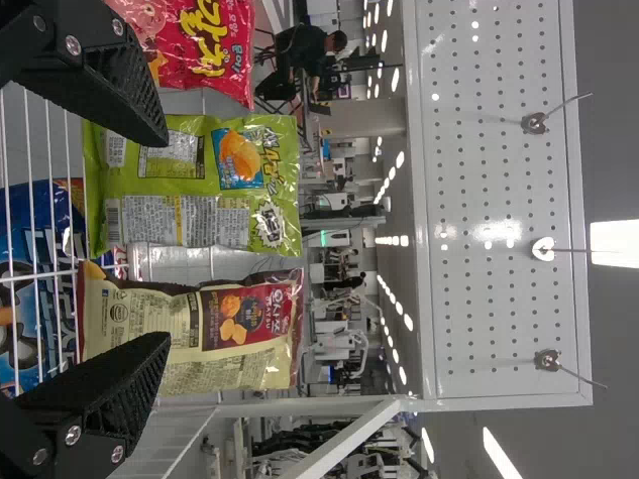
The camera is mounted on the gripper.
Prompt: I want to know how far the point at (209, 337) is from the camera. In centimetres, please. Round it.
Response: 41 cm

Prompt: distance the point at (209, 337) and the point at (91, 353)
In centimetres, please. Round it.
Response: 11 cm

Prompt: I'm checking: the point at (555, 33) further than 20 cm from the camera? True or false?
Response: True

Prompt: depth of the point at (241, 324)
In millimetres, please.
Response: 431 mm

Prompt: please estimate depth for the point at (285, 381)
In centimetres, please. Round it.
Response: 49 cm

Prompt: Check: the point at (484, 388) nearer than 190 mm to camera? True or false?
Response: False

